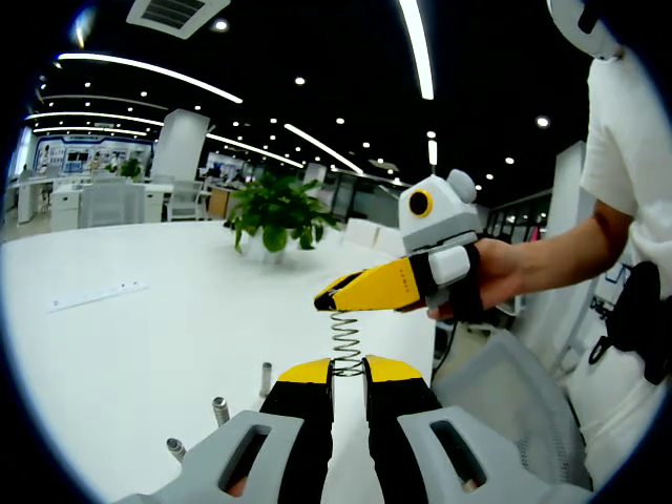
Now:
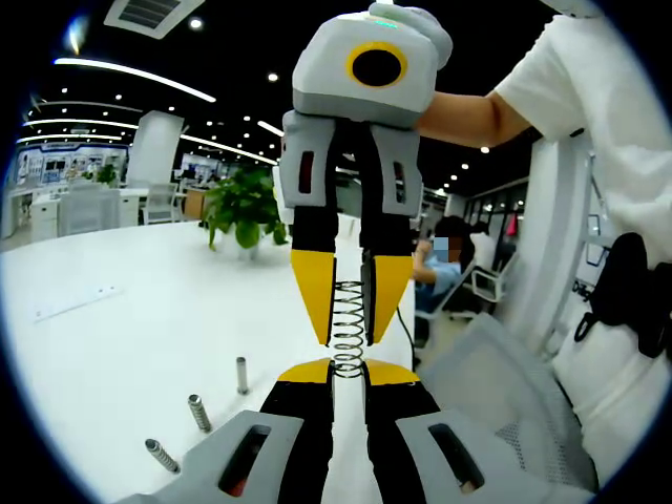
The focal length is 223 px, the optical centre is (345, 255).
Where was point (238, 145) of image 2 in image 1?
[264, 146]
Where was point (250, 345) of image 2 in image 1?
[274, 349]
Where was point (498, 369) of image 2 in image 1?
[512, 384]
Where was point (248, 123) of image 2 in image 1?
[274, 125]
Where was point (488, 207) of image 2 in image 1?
[511, 218]
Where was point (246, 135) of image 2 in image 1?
[272, 137]
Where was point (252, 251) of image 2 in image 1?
[278, 255]
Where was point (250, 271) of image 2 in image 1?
[276, 274]
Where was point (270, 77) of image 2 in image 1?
[297, 80]
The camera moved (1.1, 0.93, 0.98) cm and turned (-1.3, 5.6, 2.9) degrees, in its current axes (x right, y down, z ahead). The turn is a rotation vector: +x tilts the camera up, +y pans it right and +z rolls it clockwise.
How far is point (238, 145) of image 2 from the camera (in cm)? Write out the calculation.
In image 1: (264, 146)
Lens distortion: too large to triangulate
Depth ≈ 523.3 cm
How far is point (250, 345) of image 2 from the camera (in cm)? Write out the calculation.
In image 1: (274, 349)
Lens distortion: too large to triangulate
Depth ≈ 32.1 cm
